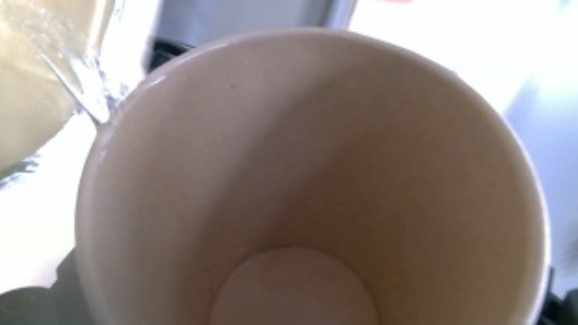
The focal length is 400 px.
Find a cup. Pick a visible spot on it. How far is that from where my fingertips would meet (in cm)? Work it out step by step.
Where the fingertips would meet: pixel (278, 225), depth ~ 11.2 cm
Cup: pixel (318, 223), depth ~ 15.7 cm
Ahead = object depth - fingertip depth = 15.7 - 11.2 = 4.5 cm
Right of the fingertips ~ 1.9 cm
Down from the fingertips ~ 0.3 cm
Distance = sqrt(ahead**2 + right**2 + down**2) = sqrt(4.5**2 + 1.9**2 + 0.3**2) = 4.9 cm
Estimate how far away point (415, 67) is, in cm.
8.8
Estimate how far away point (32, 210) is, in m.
0.287
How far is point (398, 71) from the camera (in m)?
0.091
